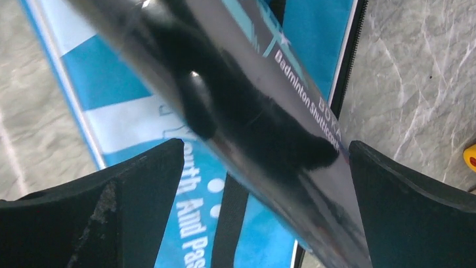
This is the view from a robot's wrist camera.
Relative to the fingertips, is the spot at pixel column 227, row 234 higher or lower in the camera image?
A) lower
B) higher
A) lower
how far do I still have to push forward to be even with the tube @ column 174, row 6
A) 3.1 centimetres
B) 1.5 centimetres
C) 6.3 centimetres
B) 1.5 centimetres
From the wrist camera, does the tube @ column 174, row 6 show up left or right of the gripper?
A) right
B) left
B) left
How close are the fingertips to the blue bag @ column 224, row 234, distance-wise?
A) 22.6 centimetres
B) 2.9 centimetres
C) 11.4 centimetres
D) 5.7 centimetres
C) 11.4 centimetres
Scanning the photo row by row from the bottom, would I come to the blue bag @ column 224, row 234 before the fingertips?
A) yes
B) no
A) yes
